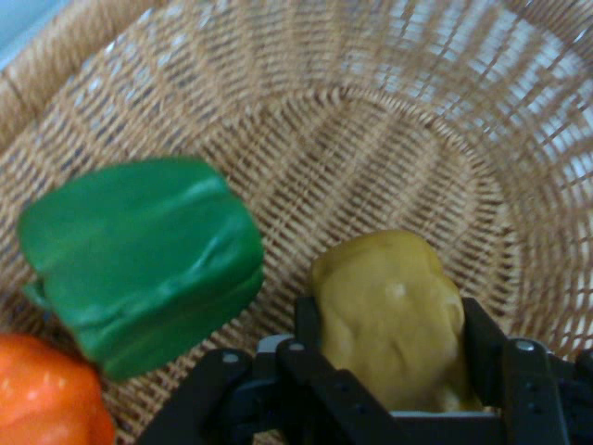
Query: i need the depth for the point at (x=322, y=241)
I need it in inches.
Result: 10.3 in
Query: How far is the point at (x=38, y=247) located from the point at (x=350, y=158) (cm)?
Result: 14.7 cm
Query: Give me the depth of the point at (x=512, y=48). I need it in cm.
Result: 25.6 cm
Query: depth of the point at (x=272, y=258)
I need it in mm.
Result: 258 mm
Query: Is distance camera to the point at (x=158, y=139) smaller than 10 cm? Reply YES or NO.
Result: NO
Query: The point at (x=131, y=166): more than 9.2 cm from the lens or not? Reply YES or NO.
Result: YES
